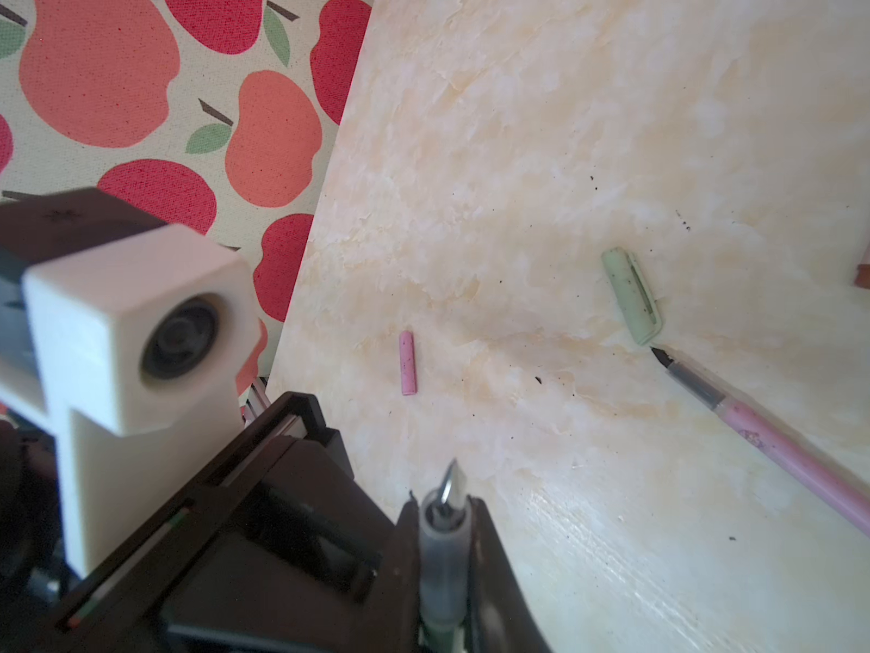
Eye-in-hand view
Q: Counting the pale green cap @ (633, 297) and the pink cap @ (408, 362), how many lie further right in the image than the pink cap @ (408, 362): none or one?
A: one
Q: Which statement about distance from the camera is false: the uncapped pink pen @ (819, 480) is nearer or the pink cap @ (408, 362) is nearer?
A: the pink cap is nearer
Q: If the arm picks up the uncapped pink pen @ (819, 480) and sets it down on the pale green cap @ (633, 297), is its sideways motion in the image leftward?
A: yes
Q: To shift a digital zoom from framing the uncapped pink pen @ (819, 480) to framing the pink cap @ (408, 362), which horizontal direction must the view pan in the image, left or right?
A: left
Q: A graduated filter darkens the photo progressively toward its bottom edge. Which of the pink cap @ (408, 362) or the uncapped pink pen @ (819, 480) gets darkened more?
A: the uncapped pink pen
